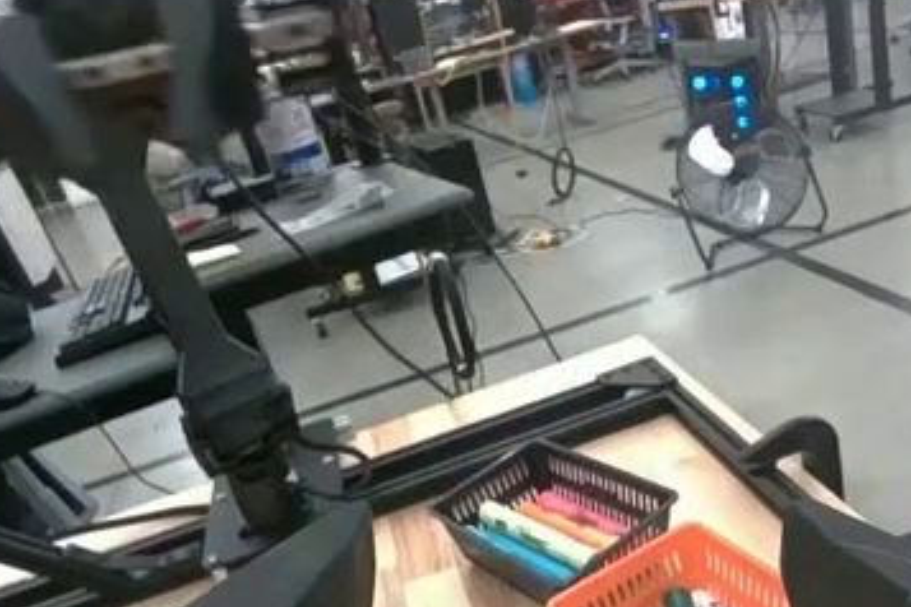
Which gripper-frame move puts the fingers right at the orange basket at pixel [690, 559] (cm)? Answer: Right: 10.9 cm, down: 22.7 cm and forward: 34.8 cm
